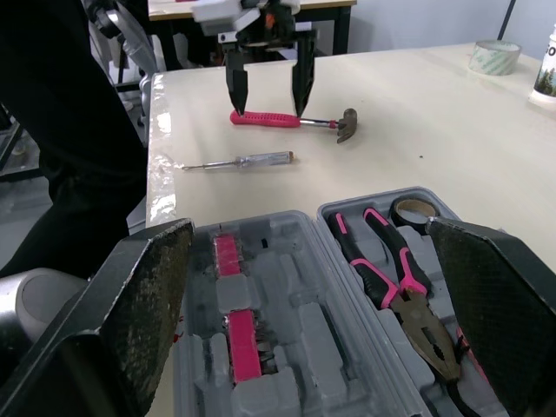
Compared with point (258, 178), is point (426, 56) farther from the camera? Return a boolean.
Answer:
True
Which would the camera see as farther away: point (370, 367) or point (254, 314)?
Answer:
Point (254, 314)
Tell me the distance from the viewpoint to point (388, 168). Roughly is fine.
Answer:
0.38 metres
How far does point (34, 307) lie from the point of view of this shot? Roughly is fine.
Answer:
0.34 metres
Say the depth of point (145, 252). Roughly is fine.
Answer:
0.07 metres
